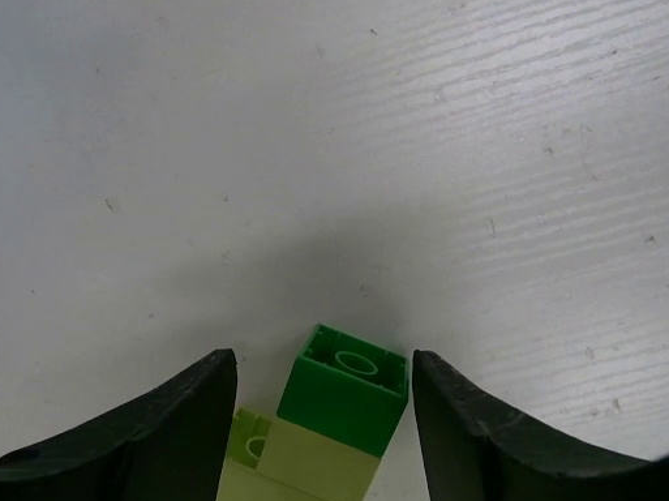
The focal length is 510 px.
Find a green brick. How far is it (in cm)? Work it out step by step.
Location: (346, 390)
Edge pixels: (292, 368), (402, 412)
Size in the image = √((402 − 292)² + (412 − 368)²) = 118 px
True size ≈ 3.1 cm
Distance = focal length × true size ÷ size in the image = 510 × 3.1 ÷ 118 = 13.4 cm
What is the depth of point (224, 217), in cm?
15.9
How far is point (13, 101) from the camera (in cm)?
16.0
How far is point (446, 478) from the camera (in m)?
0.101
